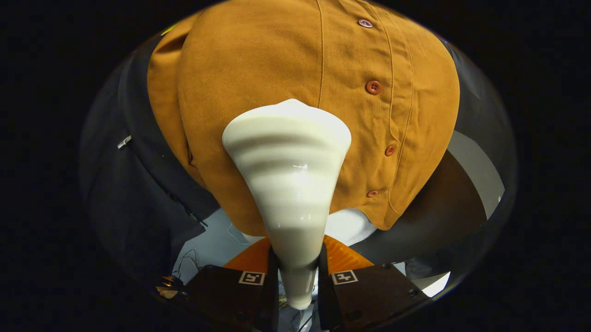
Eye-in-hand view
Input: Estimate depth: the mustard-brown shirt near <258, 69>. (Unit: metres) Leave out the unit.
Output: 0.093
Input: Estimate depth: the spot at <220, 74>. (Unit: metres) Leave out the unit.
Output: 0.090
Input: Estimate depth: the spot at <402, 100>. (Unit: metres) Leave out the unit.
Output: 0.113
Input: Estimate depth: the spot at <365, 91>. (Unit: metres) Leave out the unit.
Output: 0.111
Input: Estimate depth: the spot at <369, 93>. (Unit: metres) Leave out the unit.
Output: 0.112
